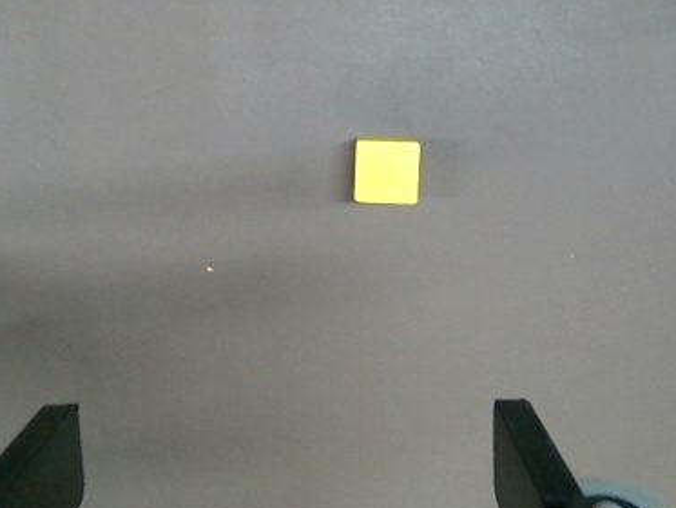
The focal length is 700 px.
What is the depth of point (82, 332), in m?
0.617
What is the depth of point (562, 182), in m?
0.590
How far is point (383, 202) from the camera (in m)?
0.548
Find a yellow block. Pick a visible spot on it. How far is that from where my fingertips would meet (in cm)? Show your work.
Where the fingertips would meet: pixel (288, 414), depth ≈ 16.4 cm
Yellow block: pixel (386, 173), depth ≈ 54.6 cm
Forward = object depth - fingertip depth = 54.6 - 16.4 = 38.2 cm
Right of the fingertips ≈ 5.2 cm
Down from the fingertips ≈ -4.9 cm
Distance = √(forward² + right² + down²) = √(38.2² + 5.2² + (-4.9)²) = 38.9 cm
